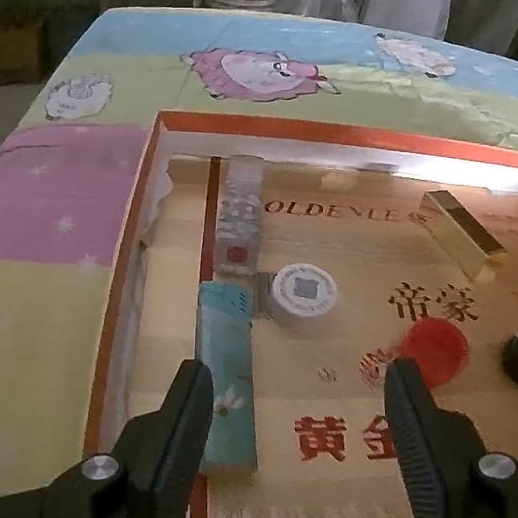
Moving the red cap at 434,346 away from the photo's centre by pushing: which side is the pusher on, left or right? left
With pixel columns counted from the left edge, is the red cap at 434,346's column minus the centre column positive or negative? positive
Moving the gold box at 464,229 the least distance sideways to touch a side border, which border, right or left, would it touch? right
